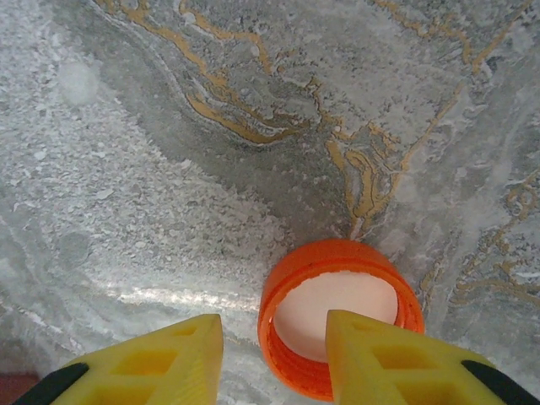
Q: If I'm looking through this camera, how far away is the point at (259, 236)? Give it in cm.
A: ~11.1 centimeters
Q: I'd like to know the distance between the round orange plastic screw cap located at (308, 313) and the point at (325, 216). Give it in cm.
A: ~3.6 centimeters
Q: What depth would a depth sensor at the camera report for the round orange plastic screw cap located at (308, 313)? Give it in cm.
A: ~11.8 centimeters
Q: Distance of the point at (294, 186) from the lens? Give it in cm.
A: ~10.6 centimeters
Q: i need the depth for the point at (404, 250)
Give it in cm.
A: ~11.1 centimeters
